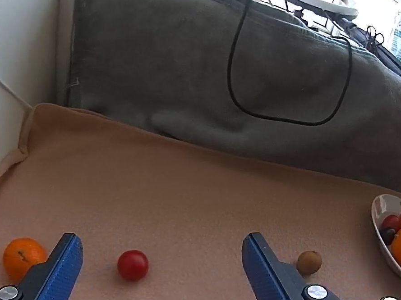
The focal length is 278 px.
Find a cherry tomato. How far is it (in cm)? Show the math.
Position in the image: (133, 265)
Edge pixels: (116, 266), (149, 266)
Size in the image = 149 - 116 = 33 px
Real size ≈ 2.5 cm
Depth = focal length * real size / size in the image = 278 * 2.5 / 33 = 21.1 cm
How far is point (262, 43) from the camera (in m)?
0.262
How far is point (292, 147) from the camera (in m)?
0.324
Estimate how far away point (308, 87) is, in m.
0.288
